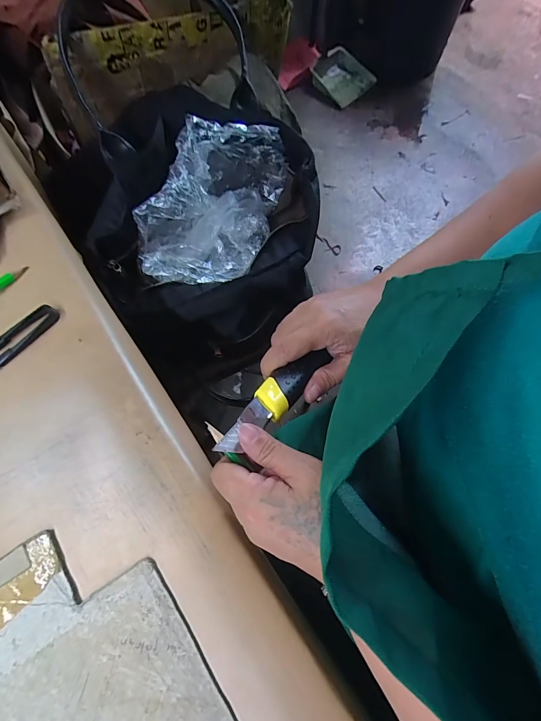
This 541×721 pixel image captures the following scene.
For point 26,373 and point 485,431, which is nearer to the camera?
point 485,431

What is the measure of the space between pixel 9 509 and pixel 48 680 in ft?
0.395

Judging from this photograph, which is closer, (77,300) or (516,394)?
(516,394)

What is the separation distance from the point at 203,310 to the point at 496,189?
30.5cm

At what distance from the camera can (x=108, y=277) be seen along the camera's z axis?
1.404 feet

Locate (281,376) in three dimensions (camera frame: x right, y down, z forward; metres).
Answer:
(0.008, 0.014, 0.254)

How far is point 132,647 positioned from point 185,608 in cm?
4.1

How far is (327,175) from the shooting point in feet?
5.115

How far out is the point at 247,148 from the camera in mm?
484

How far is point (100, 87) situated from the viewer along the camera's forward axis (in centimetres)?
51.5

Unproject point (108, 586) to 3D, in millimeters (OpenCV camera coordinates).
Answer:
(-115, 161, 225)

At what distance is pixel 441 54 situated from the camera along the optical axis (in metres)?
1.808

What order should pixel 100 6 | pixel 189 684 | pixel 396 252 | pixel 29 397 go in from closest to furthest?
pixel 189 684
pixel 29 397
pixel 100 6
pixel 396 252

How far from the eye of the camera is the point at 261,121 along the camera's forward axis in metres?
0.479

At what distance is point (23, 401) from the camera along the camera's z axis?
11.32 inches

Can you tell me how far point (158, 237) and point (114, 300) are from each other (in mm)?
123

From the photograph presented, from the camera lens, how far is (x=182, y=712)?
193 mm

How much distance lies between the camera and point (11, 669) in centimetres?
20.6

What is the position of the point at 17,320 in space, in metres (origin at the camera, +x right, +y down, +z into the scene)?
(-0.226, -0.033, 0.313)

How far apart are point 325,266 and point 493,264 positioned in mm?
1292

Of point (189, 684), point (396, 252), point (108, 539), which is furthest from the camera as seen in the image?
point (396, 252)

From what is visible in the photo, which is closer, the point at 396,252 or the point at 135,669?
the point at 135,669

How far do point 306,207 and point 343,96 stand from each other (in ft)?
5.568
